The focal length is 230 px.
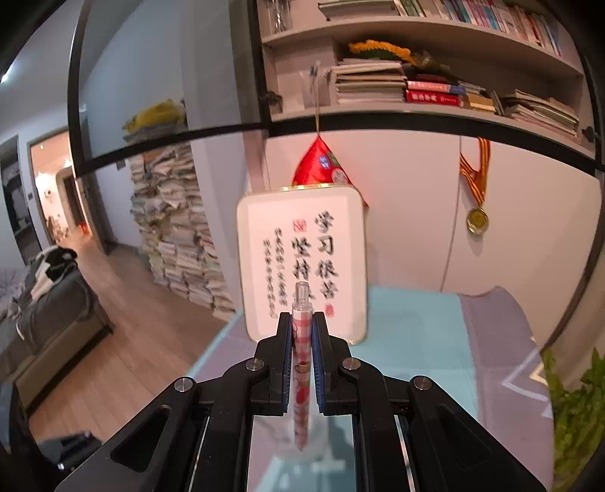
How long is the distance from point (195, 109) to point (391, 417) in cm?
67.4

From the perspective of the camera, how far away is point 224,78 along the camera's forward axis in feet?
1.485

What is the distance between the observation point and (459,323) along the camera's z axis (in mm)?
333

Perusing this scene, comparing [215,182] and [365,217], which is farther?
[215,182]

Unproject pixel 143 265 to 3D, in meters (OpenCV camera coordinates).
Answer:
(-1.453, 0.060, 1.810)

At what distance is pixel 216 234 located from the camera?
789 mm

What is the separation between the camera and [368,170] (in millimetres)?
525

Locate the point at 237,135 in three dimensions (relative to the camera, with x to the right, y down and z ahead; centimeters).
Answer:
(-17.2, -33.6, 55.7)

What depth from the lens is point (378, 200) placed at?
0.552 meters

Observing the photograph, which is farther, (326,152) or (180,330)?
(180,330)

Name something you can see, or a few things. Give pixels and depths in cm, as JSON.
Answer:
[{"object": "pink checked pen", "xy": [301, 379], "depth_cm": 11.2}]

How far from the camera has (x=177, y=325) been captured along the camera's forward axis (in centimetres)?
114.6

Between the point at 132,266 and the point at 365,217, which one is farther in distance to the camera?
the point at 132,266

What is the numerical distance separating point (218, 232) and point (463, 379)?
0.796m

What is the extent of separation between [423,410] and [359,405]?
21mm

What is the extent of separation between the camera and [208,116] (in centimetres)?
48.7

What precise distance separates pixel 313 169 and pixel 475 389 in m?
0.522

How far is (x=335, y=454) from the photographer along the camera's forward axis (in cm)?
19.7
